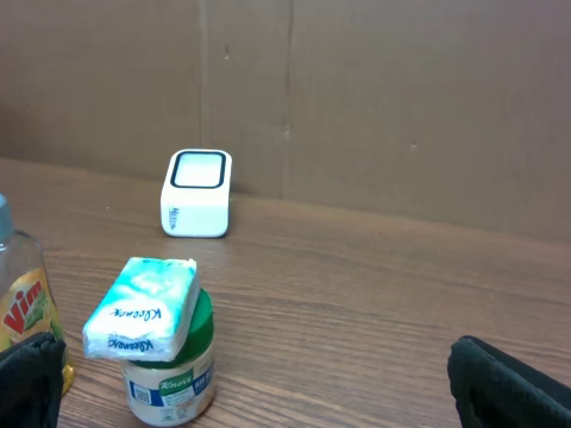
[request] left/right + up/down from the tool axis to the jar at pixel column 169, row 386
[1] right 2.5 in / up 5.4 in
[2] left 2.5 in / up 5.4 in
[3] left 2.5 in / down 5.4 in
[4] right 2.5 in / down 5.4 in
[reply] [3] left 2.5 in / down 5.4 in
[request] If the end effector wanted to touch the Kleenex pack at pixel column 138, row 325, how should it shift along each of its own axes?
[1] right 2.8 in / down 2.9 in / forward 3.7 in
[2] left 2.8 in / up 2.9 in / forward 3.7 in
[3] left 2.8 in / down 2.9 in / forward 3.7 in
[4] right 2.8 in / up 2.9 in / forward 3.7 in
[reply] [3] left 2.8 in / down 2.9 in / forward 3.7 in
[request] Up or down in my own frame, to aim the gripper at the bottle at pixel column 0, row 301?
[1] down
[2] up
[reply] [1] down
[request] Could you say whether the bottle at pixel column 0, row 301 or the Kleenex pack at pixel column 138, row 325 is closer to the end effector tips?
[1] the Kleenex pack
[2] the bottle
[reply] [1] the Kleenex pack
